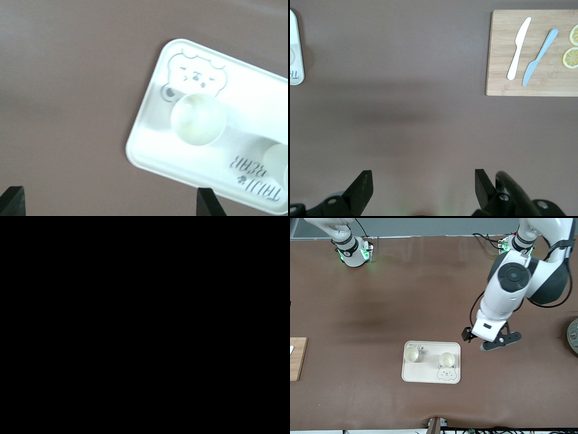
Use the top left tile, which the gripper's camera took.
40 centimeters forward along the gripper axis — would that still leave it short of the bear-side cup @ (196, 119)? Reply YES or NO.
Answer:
NO
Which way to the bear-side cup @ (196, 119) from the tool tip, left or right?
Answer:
I'd say right.
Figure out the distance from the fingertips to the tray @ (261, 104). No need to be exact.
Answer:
My estimate: 40 centimeters.
